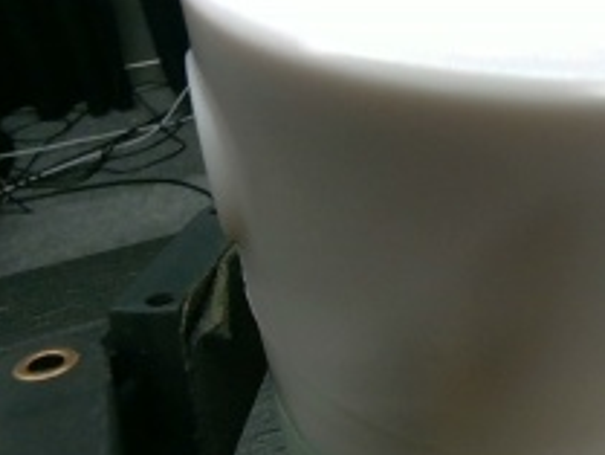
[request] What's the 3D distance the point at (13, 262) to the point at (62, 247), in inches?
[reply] Around 4 in.
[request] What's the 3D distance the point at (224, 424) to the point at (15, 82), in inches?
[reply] Around 88 in.
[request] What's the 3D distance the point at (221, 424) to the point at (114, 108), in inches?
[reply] Around 84 in.
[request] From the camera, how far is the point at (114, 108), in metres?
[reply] Maybe 2.11 m.
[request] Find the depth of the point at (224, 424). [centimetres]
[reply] It's about 9 cm away.
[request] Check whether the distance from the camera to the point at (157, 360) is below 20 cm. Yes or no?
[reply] Yes.
